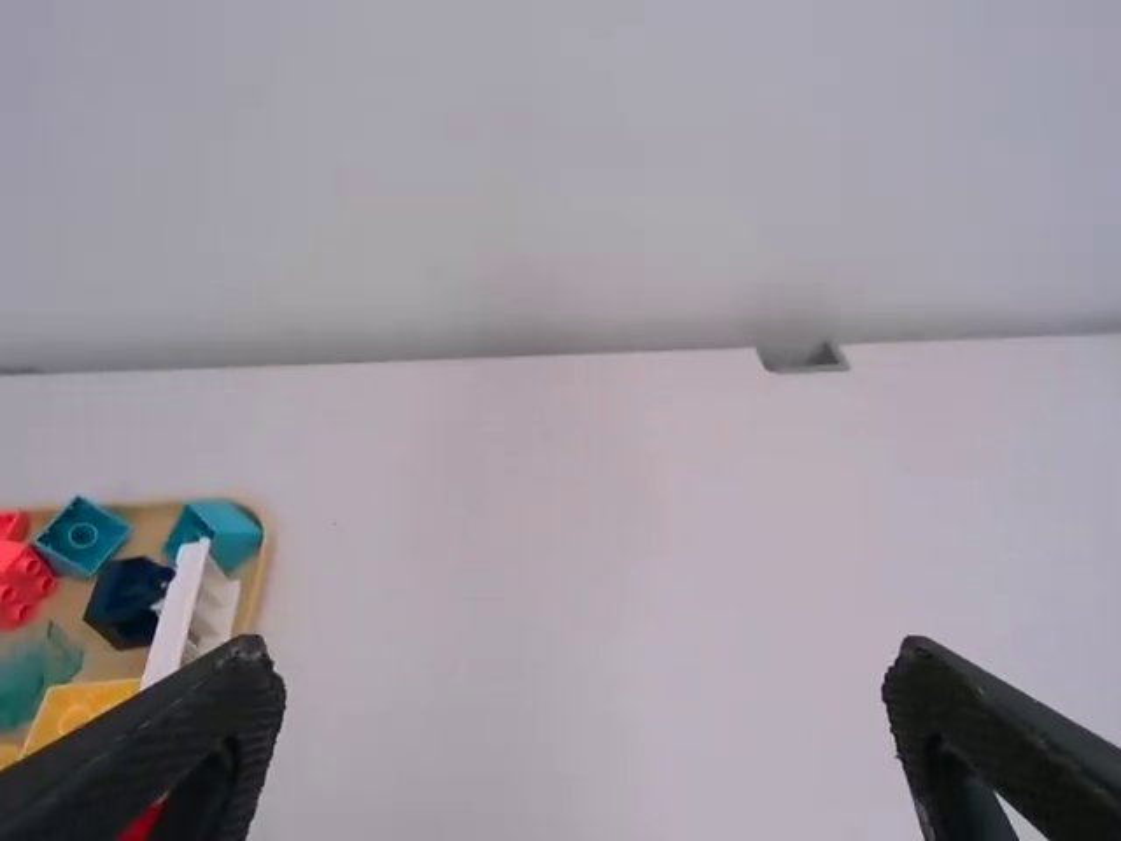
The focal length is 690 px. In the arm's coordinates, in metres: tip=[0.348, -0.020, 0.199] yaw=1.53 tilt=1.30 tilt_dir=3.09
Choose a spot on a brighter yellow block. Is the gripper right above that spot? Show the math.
Brighter yellow block: pixel (72, 705)
Where the gripper would land: below the picture
Error right in the picture: about -0.212 m
Error up in the picture: about 0.091 m
Picture right, in the arm's axes = (cos(yaw), sin(yaw)) = (cos(1.53), sin(1.53)) = (0.041, 0.999)
Picture up, in the arm's axes = (-sin(yaw), cos(yaw)) = (-0.999, 0.041)
Move = error right * picture right + error up * picture up = -0.212 * (0.041, 0.999) + 0.091 * (-0.999, 0.041) = (-0.100, -0.208) m
Goal = tip + move = (0.348, -0.020) + (-0.100, -0.208) = (0.248, -0.228) m
Distance to move = sqrt((-0.100)^2 + (-0.208)^2) = 0.231 m
Lined up (within 0.02 m)? 0.231 >= 0.02, so no
